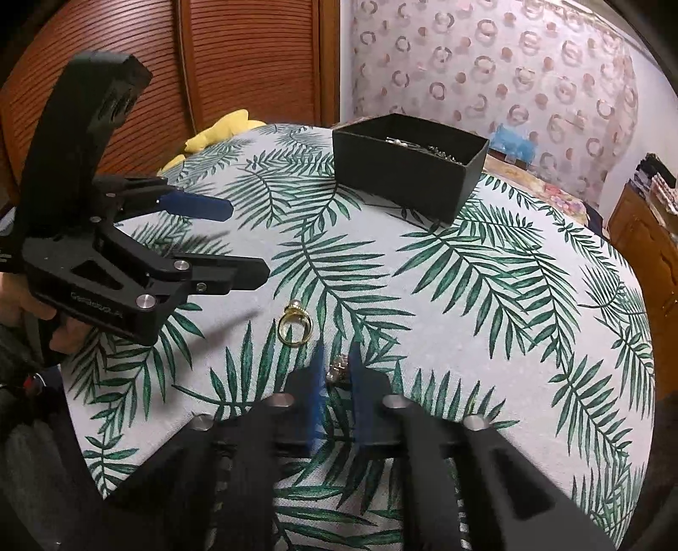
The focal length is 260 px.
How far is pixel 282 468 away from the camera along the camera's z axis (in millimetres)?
97

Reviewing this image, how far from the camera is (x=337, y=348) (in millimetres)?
139

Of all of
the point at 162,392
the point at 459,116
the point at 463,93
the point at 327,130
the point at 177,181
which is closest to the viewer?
the point at 162,392

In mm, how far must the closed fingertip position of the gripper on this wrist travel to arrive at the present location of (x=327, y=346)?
13

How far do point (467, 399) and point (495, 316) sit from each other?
6.2cm

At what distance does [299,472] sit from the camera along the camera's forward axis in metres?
0.096

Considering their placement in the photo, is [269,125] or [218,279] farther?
[269,125]

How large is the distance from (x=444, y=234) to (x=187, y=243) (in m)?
0.221

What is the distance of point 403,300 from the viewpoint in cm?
15.8

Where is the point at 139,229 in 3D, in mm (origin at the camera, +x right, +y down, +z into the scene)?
(-221, -63, 224)

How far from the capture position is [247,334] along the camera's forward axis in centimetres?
14.5

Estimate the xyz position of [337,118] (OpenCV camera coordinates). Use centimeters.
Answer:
(0.3, -158.3, 210.0)

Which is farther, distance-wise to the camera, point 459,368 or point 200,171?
point 200,171

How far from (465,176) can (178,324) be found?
23.1cm

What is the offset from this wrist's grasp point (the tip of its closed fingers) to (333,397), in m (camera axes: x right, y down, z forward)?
(-0.003, 0.019, -0.008)

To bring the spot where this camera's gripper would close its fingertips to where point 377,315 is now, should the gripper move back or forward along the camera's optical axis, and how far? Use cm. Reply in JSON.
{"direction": "forward", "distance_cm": 2.2}

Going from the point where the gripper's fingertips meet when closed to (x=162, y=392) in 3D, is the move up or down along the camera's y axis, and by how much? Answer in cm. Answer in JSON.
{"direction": "down", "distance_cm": 2.5}

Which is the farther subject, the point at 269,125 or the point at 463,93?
the point at 463,93

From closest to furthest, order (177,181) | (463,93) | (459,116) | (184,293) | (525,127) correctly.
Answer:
1. (184,293)
2. (177,181)
3. (525,127)
4. (463,93)
5. (459,116)

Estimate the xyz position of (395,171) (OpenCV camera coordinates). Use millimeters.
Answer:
(49, -99, 206)

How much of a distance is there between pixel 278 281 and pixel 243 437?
0.393 ft

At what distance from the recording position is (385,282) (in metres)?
0.168

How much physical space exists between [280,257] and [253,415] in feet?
0.431

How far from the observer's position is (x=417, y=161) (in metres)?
0.185

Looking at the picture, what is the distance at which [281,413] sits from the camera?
0.240 ft

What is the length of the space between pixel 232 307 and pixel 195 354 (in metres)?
0.039

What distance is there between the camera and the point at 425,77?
1.442 metres
